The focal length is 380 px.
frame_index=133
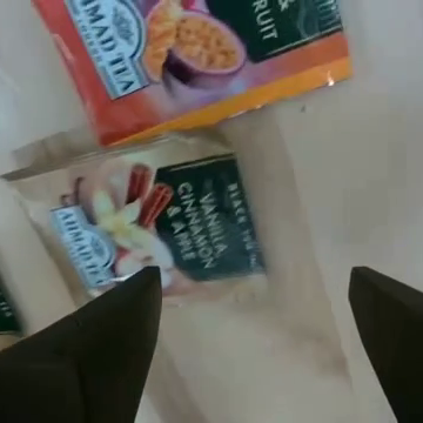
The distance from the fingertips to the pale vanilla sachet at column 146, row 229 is 2 in.
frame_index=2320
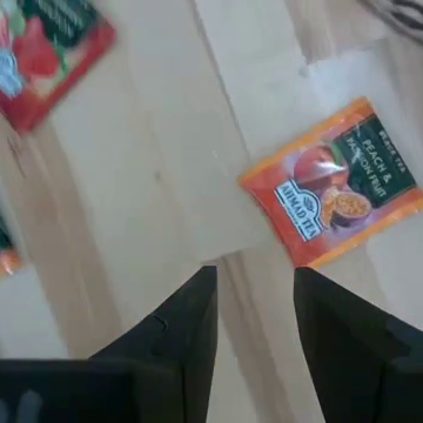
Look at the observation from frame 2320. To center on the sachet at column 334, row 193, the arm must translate right.
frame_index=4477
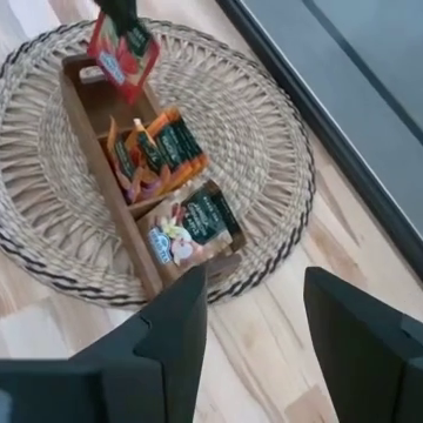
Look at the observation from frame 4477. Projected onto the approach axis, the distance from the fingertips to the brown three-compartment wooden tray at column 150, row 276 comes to 7 in.
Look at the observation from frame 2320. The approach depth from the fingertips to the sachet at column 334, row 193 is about 4 in.
